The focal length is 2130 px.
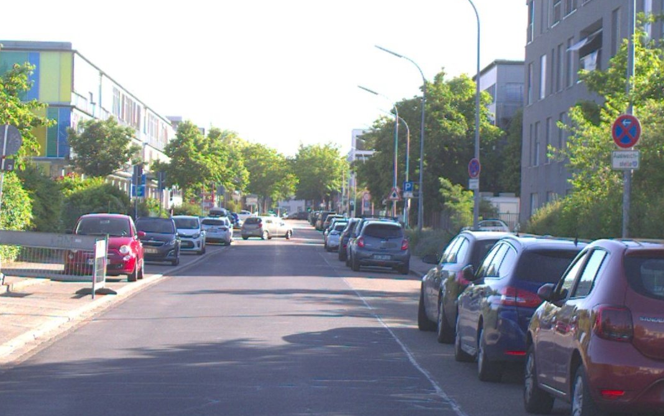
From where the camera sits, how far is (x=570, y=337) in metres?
16.7

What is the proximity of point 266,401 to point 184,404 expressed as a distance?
71 cm

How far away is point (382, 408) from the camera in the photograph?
17677 millimetres

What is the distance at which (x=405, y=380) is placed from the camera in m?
21.0

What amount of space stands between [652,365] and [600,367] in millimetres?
816

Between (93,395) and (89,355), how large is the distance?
4.97m

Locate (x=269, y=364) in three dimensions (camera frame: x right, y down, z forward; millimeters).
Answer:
(-658, 1646, 22531)

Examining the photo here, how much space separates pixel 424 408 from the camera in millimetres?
17883

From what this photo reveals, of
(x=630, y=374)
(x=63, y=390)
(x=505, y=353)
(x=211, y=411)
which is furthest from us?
(x=505, y=353)

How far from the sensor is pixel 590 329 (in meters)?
15.7

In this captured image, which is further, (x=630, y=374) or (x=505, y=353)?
(x=505, y=353)

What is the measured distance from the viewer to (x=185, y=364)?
22.6 meters

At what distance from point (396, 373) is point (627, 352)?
7138 millimetres

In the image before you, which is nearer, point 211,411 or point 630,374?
point 630,374

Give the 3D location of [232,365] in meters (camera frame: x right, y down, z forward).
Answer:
(-1.03, 1.62, 22.03)

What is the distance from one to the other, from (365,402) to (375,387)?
182 centimetres

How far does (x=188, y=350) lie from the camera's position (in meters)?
24.7

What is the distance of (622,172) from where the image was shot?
41616 mm

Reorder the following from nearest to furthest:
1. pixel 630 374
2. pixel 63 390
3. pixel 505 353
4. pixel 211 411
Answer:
pixel 630 374 < pixel 211 411 < pixel 63 390 < pixel 505 353

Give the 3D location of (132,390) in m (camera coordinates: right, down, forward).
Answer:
(-1.78, 1.62, 18.94)

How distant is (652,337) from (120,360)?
930 centimetres

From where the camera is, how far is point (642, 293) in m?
15.1
